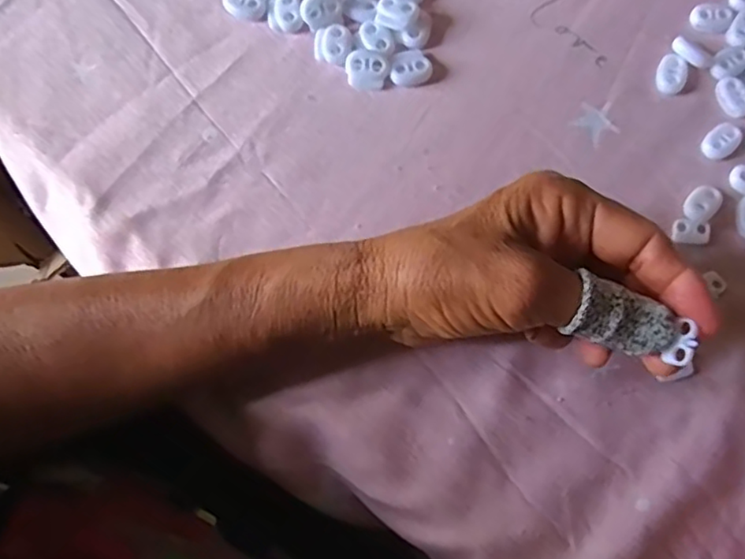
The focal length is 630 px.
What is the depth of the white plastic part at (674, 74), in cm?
33.4
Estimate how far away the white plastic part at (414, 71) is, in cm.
32.9
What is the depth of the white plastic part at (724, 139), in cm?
32.6
